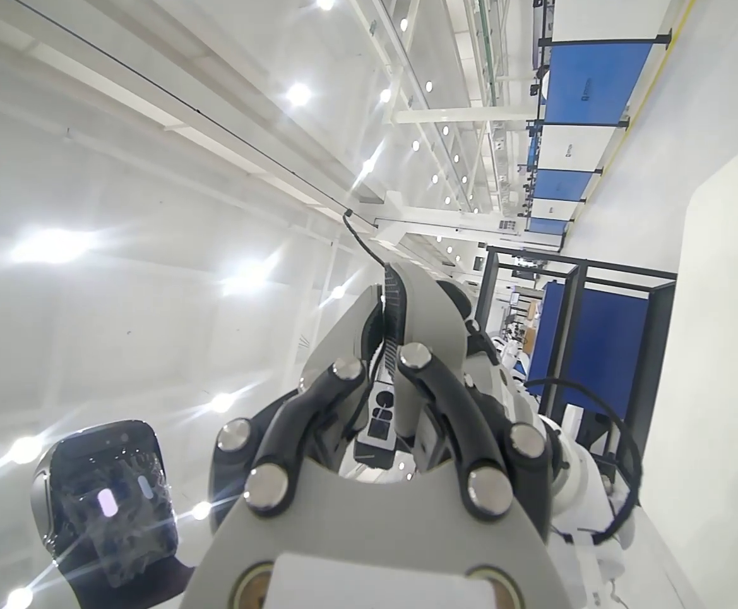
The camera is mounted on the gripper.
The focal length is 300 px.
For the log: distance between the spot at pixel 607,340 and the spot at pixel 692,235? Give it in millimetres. Approx. 1026 millimetres.
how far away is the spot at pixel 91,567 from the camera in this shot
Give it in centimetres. Approx. 34.4 centimetres.
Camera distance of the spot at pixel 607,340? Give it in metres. Approx. 1.389 metres.
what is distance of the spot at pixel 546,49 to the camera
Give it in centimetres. Approx. 283.5 centimetres.
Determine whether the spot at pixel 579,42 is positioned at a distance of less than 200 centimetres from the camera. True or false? False.
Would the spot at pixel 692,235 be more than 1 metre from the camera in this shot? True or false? False.
